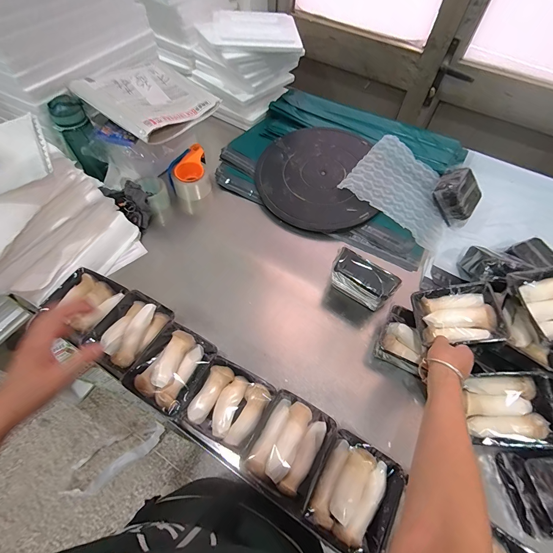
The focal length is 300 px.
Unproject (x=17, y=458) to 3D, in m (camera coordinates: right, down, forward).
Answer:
(-1.006, 0.707, 1.160)

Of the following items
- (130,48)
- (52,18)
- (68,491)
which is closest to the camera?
(52,18)

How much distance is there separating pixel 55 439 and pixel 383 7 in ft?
7.30

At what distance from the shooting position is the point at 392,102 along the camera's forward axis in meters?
1.20

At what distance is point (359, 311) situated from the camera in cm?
69.5

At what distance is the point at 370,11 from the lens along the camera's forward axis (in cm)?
122.2

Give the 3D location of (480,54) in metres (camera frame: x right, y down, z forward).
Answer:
(0.673, -0.732, 0.981)

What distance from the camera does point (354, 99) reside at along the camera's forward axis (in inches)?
49.64

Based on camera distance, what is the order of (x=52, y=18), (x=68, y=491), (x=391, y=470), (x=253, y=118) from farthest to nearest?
(x=68, y=491) → (x=253, y=118) → (x=52, y=18) → (x=391, y=470)

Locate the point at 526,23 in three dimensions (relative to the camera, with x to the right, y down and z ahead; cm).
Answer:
(75.4, -76.1, 89.8)

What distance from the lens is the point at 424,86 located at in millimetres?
1083

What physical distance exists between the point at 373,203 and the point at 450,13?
27.22 inches

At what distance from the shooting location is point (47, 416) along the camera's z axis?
1.23 metres

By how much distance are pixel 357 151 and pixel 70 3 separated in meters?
0.79

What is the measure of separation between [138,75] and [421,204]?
33.15 inches

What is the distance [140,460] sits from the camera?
1.23 m

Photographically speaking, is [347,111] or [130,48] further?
[347,111]

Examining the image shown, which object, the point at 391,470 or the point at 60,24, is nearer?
the point at 391,470

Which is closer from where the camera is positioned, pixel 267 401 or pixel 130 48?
pixel 267 401

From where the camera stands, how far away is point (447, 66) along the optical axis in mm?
1003

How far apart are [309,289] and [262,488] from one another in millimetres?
408

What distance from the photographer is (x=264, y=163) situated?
0.90 meters

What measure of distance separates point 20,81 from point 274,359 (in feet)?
2.58
